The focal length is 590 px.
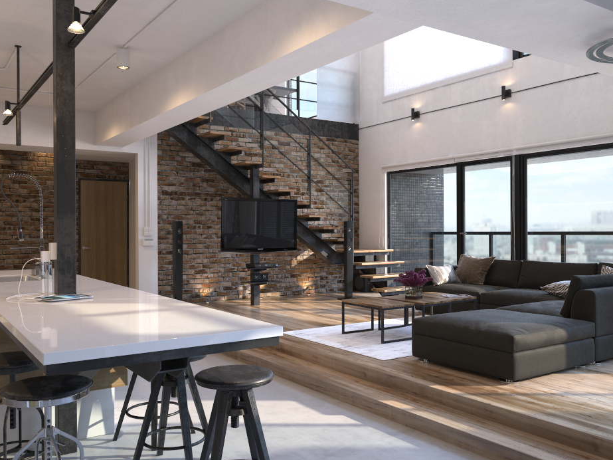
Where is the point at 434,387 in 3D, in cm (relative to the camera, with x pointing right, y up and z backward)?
(86, -106, -394)

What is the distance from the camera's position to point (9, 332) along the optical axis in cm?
242

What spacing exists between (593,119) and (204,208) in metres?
5.38

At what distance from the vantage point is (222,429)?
2.54m

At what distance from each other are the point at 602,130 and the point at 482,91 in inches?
74.7

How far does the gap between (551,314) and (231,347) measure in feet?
12.0

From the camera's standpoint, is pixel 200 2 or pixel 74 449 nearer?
pixel 74 449

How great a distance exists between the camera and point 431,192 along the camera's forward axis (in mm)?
9090

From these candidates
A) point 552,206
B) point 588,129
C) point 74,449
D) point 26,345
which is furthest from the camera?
point 552,206

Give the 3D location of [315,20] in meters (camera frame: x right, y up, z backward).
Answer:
(0.06, 1.27, -3.59)

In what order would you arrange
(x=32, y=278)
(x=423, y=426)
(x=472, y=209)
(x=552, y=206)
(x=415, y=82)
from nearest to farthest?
(x=423, y=426)
(x=32, y=278)
(x=552, y=206)
(x=472, y=209)
(x=415, y=82)

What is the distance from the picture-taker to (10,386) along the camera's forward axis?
7.94ft

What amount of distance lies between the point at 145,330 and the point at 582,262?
626cm

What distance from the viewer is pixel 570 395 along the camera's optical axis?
12.2 feet

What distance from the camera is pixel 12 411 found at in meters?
3.01

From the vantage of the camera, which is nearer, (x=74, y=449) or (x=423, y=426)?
(x=74, y=449)

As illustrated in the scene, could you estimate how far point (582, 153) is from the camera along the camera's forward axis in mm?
7015

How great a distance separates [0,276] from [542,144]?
243 inches

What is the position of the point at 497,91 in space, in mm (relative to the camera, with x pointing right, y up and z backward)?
(2593, 1883, -7957)

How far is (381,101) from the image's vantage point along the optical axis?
9.96m

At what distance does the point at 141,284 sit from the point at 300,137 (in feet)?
10.2

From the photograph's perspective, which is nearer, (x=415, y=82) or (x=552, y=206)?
(x=552, y=206)

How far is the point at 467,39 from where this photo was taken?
8383 mm
